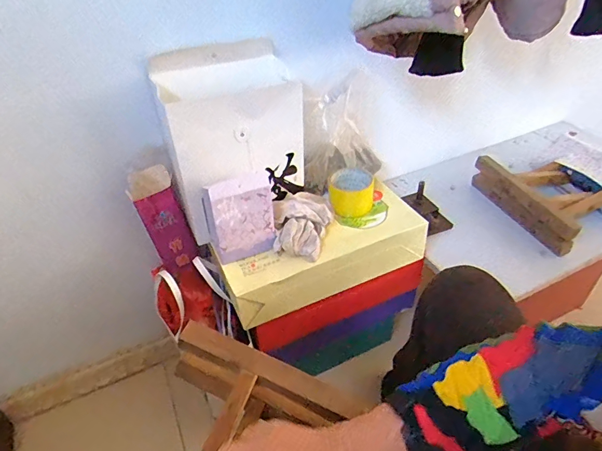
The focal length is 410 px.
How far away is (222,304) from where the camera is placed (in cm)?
79.6

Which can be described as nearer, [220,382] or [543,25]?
[220,382]

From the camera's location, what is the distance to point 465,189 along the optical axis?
100.7 centimetres

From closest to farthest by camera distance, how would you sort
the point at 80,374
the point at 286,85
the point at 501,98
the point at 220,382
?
the point at 220,382 → the point at 286,85 → the point at 80,374 → the point at 501,98

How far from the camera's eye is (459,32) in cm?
49.4

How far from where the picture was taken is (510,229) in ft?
3.191

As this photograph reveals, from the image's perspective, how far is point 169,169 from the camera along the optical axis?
2.412 feet

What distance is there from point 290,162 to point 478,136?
913 millimetres

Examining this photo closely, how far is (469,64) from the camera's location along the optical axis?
100.3 centimetres

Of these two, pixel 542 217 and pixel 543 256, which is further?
pixel 543 256

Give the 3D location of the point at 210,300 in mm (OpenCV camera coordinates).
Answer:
(-175, 146, 800)

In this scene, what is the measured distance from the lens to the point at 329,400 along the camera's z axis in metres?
0.467

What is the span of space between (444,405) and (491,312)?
1.037 feet

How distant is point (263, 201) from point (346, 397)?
33.4 centimetres

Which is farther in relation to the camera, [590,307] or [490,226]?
[590,307]

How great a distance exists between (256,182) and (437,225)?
1.452 ft

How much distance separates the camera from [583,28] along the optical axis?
25.20 inches

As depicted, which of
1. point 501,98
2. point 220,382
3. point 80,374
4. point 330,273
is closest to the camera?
point 220,382

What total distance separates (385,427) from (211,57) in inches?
23.39

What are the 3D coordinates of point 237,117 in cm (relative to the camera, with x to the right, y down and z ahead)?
(-9.9, -16.9, 65.1)

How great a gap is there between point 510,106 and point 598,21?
1.948ft

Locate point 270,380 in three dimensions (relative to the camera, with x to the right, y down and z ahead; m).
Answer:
(-0.034, 0.175, 0.468)

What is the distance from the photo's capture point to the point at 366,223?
30.84 inches
